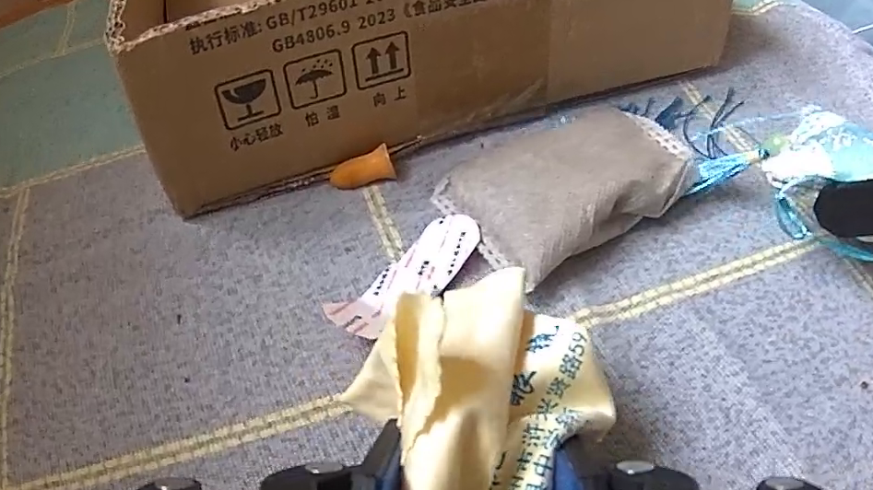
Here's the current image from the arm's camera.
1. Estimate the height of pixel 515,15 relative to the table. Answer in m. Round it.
0.05 m
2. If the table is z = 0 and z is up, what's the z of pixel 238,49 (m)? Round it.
0.06 m
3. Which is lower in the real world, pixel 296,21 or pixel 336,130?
pixel 336,130
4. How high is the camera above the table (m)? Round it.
0.17 m
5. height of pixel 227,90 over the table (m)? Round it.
0.05 m
